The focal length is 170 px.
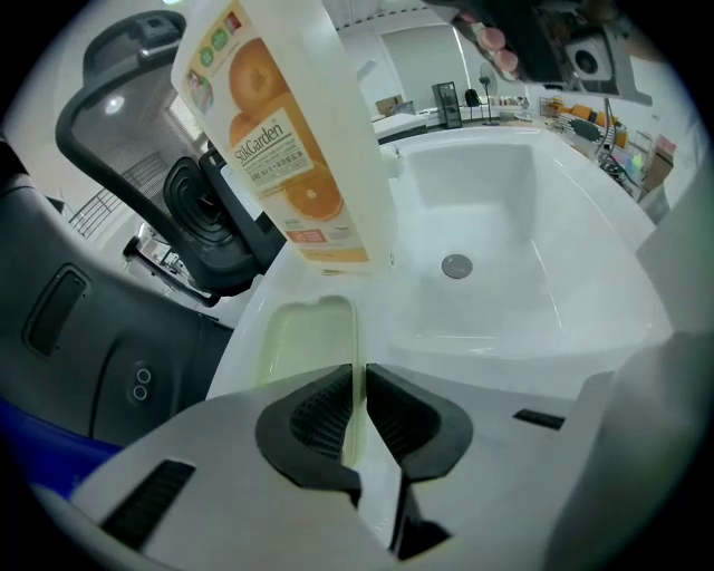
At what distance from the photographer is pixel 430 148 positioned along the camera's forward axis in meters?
0.278

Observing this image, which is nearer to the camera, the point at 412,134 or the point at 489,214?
the point at 489,214

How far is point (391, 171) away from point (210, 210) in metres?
0.458

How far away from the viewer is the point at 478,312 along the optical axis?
0.804ft

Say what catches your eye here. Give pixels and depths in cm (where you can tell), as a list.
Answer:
- translucent bottle (286, 123)
- basin (502, 223): 28.7 cm

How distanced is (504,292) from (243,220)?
60.2 cm

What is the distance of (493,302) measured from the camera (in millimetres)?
241

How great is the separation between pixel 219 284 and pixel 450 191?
654mm

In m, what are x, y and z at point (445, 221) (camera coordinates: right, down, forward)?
(0.200, -0.143, 0.345)

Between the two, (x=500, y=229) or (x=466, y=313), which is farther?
(x=500, y=229)

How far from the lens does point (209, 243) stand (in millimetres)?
377

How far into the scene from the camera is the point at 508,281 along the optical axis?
0.243 m

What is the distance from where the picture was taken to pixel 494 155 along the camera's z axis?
0.234 meters

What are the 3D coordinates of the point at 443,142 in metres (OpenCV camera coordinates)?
(0.179, -0.298, 0.268)

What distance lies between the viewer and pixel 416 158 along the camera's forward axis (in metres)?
0.300

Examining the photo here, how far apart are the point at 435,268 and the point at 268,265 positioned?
1.445 ft

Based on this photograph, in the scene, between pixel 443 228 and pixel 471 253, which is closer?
pixel 471 253

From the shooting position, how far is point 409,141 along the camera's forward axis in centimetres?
30.6
